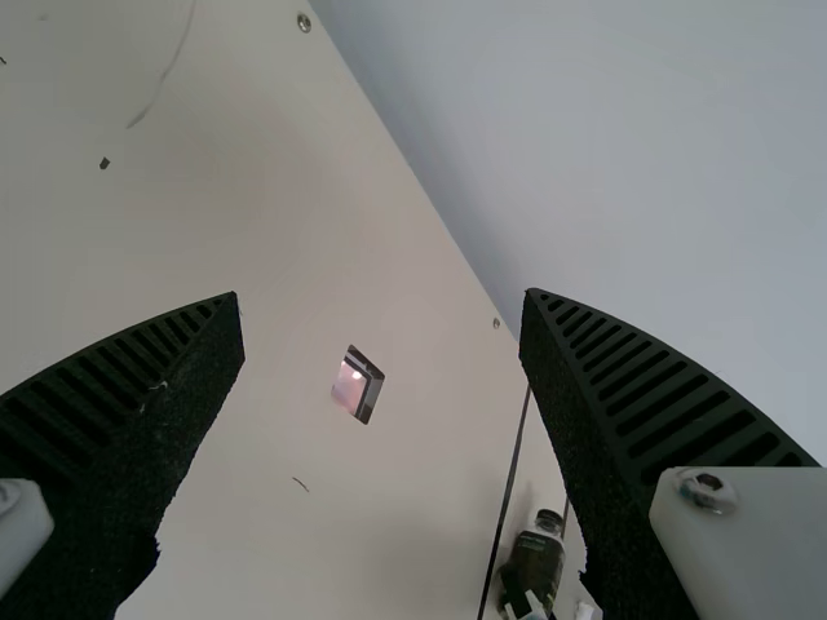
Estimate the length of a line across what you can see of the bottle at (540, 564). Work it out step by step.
Physical size ≈ 7.5 cm
Opposite edges: (504, 564), (562, 564)
Size in the image = 562 - 504 = 58 px
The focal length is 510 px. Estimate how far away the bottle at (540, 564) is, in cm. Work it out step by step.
Depth = focal length · physical size / size in the image = 510 · 7.5 / 58 = 65.9 cm
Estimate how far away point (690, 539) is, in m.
0.063
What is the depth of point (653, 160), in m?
0.486
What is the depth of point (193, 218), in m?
0.321
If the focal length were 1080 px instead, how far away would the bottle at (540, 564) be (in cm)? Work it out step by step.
Depth = focal length · physical size / size in the image = 1080 · 7.5 / 58 = 139.7 cm
